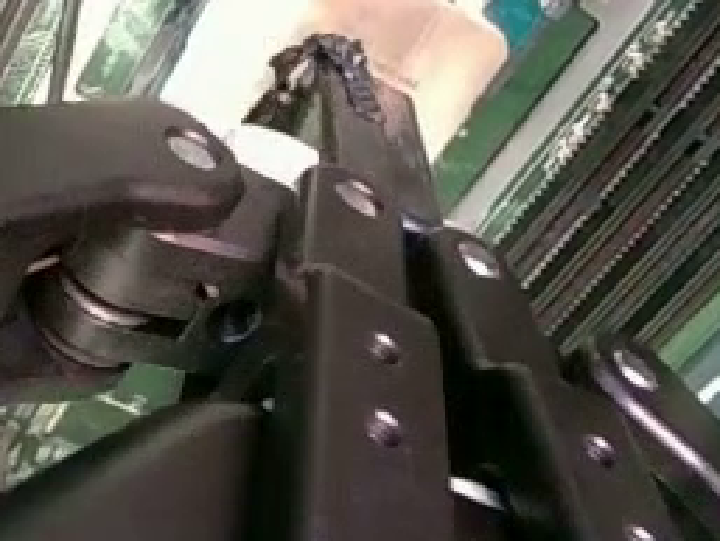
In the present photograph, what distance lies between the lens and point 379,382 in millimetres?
88

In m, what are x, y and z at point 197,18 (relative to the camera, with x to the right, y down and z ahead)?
(-0.025, -0.039, 0.167)

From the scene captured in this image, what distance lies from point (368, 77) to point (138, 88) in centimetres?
4.0

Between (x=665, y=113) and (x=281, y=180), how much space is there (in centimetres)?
7.6

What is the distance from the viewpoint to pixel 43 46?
169 mm

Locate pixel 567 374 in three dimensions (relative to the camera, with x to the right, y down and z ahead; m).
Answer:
(0.022, 0.011, 0.121)

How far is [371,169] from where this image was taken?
0.139 meters

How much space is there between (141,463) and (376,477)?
0.053 feet

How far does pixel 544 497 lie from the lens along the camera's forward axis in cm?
9.1

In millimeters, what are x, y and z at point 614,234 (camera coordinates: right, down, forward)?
(43, -6, 194)

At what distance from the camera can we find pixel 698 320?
20.7 centimetres

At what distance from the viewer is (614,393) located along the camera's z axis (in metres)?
0.115

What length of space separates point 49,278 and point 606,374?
0.187 feet

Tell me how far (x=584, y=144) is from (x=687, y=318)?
0.042 m

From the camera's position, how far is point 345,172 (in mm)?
124

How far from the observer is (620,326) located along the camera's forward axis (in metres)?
0.207

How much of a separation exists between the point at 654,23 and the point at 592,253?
0.138 feet

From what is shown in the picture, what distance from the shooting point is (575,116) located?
0.182 meters
